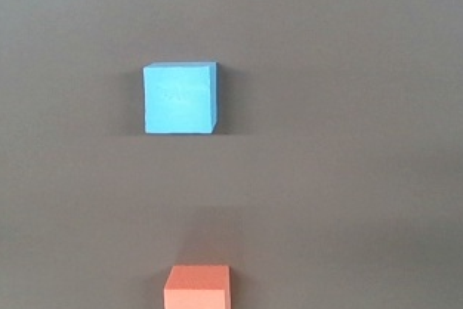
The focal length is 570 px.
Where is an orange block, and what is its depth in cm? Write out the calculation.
Pixel: (195, 289)
Opposite edges: (164, 306), (230, 306)
Size in the image = 230 - 164 = 66 px
Real size ≈ 6.4 cm
Depth = focal length × real size / size in the image = 570 × 6.4 / 66 = 55.3 cm
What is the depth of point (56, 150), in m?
0.60
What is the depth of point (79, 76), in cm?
57.7
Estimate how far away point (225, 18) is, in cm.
55.0
